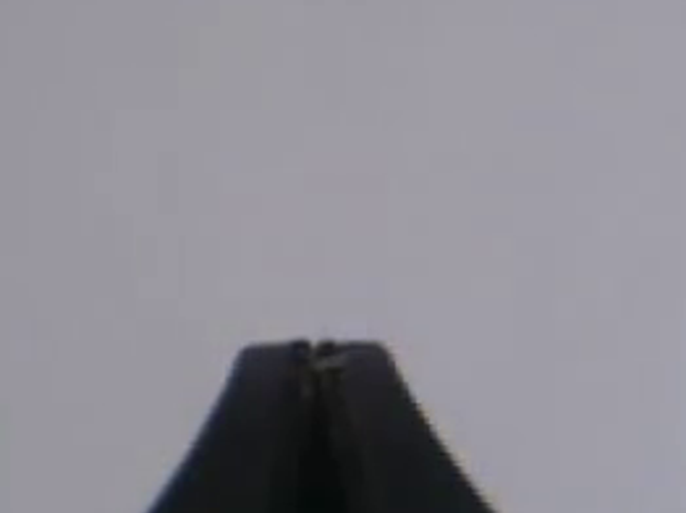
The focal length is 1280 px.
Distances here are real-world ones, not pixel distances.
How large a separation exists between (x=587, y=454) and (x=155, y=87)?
9.43 inches

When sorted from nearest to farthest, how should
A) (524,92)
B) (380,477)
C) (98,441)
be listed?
(380,477)
(524,92)
(98,441)

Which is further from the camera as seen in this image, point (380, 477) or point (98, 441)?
point (98, 441)

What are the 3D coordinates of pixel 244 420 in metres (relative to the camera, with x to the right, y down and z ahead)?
(-0.008, 0.013, 0.102)

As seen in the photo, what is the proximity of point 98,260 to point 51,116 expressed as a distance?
0.218 feet

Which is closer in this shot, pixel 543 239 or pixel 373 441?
pixel 373 441

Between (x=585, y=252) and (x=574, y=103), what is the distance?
0.063 meters

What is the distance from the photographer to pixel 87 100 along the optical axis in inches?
21.72

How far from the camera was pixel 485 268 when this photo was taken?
55.4cm

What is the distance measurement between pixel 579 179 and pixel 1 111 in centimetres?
25.1

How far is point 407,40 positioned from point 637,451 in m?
0.198

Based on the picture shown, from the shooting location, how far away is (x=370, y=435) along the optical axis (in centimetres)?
9.8

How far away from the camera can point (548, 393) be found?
558 millimetres

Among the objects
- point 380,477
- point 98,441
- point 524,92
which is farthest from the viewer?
point 98,441

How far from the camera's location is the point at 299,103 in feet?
1.796

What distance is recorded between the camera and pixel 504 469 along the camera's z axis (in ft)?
1.845

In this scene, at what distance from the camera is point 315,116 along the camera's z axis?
21.57 inches

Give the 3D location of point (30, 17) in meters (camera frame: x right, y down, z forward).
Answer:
(-0.136, -0.103, 0.546)

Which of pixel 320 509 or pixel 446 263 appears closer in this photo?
pixel 320 509

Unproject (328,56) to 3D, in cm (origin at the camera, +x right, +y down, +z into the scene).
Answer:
(-0.6, -8.5, 54.4)

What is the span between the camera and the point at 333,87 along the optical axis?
54.6 centimetres

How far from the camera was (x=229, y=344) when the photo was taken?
1.860 feet

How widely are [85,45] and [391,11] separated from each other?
0.133 meters
